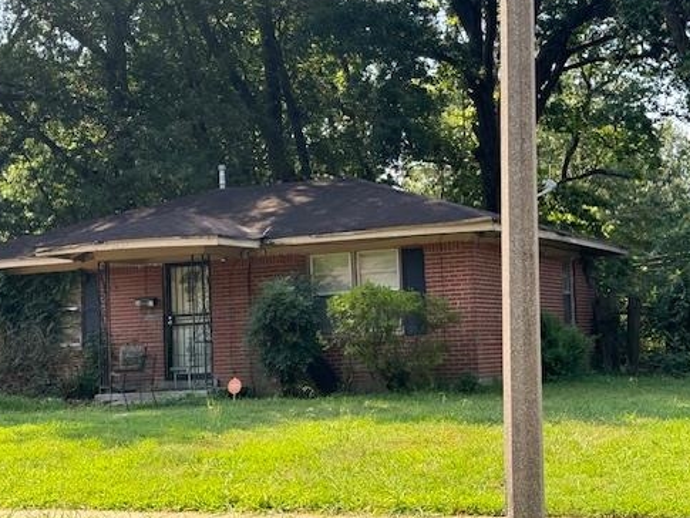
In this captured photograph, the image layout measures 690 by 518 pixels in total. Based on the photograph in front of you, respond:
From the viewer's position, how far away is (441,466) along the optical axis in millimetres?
10021

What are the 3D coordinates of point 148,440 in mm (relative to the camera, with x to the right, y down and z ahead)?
(-2025, 1870, 11877)

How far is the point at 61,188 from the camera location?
30.4 meters

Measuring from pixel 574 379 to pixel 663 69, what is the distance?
12.0 metres

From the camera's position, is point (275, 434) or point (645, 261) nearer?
point (275, 434)

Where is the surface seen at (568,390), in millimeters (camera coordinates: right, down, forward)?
(3341, 1967, 17220)

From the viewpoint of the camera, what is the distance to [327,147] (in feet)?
104

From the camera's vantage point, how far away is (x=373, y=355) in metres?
17.4

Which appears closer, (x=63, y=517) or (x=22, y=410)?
(x=63, y=517)

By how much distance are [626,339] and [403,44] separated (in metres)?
11.2

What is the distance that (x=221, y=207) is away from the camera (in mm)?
21899

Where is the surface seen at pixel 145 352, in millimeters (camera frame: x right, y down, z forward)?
(-3495, 1634, 20168)

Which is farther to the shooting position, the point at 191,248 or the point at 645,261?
the point at 645,261

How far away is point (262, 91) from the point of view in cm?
3143

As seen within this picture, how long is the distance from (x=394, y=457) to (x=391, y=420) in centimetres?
224

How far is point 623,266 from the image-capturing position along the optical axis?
78.4ft

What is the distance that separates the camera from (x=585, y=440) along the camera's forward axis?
10724 millimetres

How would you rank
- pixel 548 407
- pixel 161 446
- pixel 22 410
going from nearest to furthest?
pixel 161 446, pixel 548 407, pixel 22 410

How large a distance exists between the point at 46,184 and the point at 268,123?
628 cm

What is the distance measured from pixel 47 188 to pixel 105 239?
1298 centimetres

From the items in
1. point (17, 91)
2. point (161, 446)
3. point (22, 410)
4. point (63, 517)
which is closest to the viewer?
point (63, 517)

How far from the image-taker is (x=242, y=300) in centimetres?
1969

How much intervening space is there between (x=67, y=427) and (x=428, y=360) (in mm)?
6145
